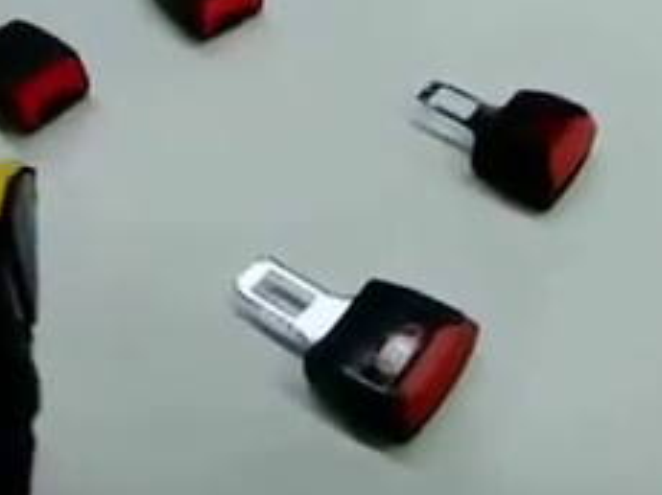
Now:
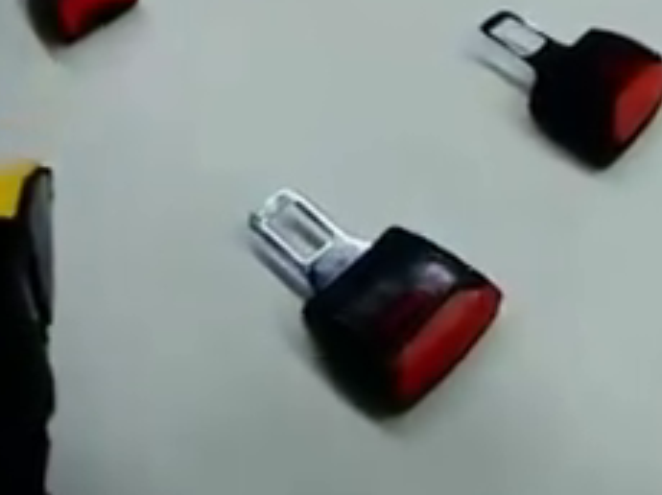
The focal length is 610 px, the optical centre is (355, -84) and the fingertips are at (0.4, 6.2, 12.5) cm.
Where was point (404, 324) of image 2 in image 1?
[399, 361]
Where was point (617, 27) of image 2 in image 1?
[542, 87]
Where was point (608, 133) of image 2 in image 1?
[546, 181]
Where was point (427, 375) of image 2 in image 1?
[426, 405]
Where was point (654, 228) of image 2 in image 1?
[599, 261]
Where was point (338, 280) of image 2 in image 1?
[329, 333]
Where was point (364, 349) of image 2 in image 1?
[365, 389]
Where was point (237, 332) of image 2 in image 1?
[236, 389]
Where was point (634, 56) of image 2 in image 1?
[562, 111]
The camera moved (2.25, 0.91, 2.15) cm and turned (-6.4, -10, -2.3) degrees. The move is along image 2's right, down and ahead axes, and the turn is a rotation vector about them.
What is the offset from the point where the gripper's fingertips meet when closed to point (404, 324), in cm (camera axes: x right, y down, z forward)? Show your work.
In image 1: (399, 361)
Lens distortion: noticeable, but triangulation still works here
With the camera's turn undone = (399, 361) rotated by (6.4, 10, 2.3) degrees = (485, 277)
Parallax in x = 485 - 404 = 81 px
Pixels from centre = 485 - 355 = 130 px
Depth = (focal length · move right - pixels from centre · move ahead) / parallax = (610 · 2.25 - 130 · 2.15) / 81 = (1372.5 - 279.5) / 81 = 1093 / 81 = 13.5 cm
Right of the camera ≈ 1.3 cm
Down from the camera ≈ 10.8 cm
From the fingertips = (right, down, depth) - fingertips = (1.3, 10.8, 13.5) - (0.4, 6.2, 12.5) = (0.9, 4.6, 1.0) cm
Between the fingers? no
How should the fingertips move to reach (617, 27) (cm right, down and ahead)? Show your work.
In image 1: (542, 87)
Lens distortion: too large to triangulate
Depth ≈ 28.0 cm
Right of the camera ≈ 13.0 cm
Down from the camera ≈ 5.5 cm
From the fingertips = (right, down, depth) - fingertips = (13.0, 5.5, 28.0) - (0.4, 6.2, 12.5) = (12.6, -0.7, 15.5) cm
Between the fingers? no
